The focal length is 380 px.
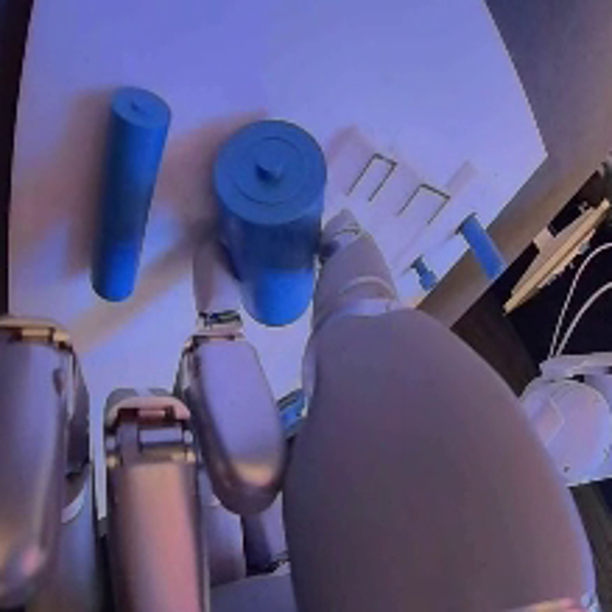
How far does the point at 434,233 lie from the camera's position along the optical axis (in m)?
0.260

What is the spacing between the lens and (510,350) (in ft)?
6.581

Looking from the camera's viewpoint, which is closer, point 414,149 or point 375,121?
point 375,121

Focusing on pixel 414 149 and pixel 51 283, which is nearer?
pixel 51 283

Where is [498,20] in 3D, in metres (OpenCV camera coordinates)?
(0.088, -0.108, 0.144)

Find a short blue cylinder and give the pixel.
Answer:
[269,202]

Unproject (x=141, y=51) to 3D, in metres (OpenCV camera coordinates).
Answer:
(-0.039, -0.049, 0.078)

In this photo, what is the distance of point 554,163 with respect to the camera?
36.7 centimetres

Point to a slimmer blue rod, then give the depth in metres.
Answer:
(127, 185), 0.085 metres

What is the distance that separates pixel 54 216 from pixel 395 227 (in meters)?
0.173

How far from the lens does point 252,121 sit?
0.372 feet

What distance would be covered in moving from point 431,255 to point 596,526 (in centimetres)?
280.8

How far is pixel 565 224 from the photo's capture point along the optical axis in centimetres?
147.3

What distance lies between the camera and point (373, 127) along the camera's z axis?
14.9 centimetres

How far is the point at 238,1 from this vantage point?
0.084m

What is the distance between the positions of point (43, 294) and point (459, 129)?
0.205 metres

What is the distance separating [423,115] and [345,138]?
0.048m

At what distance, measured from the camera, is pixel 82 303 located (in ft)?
0.392

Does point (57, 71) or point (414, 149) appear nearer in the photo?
point (57, 71)
